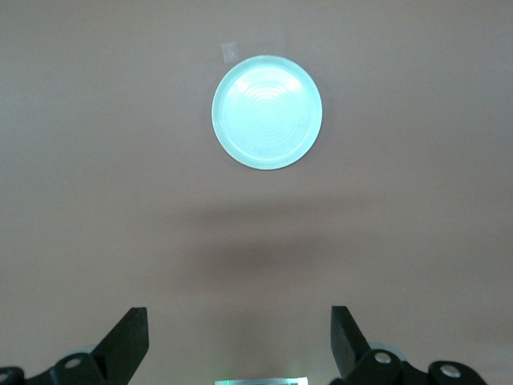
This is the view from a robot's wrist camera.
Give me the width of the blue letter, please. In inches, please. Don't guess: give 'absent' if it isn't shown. absent
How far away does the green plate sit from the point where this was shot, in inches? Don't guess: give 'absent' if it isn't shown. about 20.9 inches
